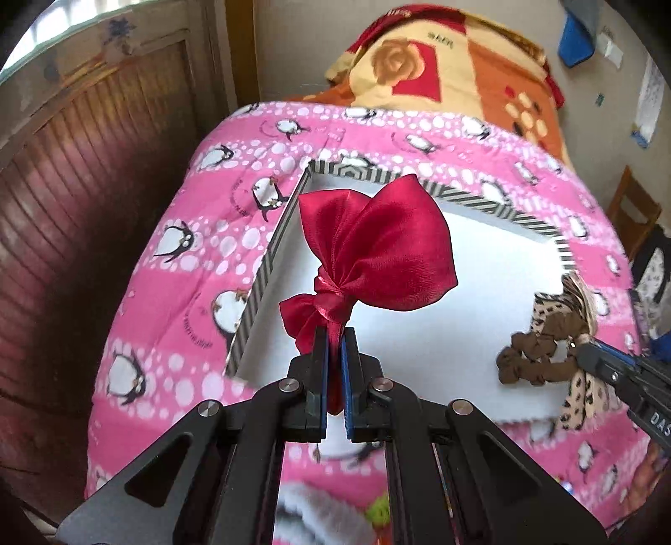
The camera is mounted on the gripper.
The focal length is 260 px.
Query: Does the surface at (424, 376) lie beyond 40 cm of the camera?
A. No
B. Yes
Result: A
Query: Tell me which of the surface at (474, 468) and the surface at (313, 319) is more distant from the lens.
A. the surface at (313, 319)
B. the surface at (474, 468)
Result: A
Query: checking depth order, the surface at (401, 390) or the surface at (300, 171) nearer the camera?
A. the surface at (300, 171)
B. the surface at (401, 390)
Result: B
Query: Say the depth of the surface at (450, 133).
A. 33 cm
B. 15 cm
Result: A
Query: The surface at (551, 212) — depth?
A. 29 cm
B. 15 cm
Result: A
